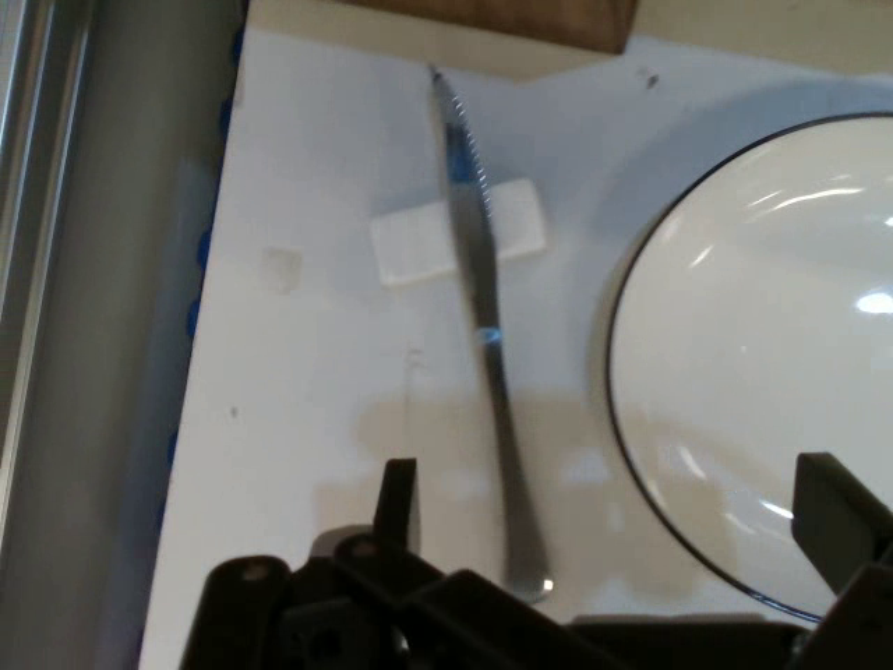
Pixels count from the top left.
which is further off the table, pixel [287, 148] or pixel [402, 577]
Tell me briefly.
Of pixel [287, 148] and pixel [402, 577], pixel [402, 577] is higher.
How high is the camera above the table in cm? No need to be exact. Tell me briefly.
The camera is 36 centimeters above the table.
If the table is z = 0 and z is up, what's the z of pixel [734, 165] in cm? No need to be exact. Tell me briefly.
Measured up from the table, pixel [734, 165] is at 3 centimeters.
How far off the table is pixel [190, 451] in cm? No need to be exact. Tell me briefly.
Relative to the table, the height of pixel [190, 451] is 0 centimeters.
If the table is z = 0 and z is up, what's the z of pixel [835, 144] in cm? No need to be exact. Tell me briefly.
Measured up from the table, pixel [835, 144] is at 2 centimeters.
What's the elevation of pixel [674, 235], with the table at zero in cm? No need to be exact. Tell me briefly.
Relative to the table, the height of pixel [674, 235] is 3 centimeters.
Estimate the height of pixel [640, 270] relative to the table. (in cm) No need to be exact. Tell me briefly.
Relative to the table, the height of pixel [640, 270] is 3 centimeters.
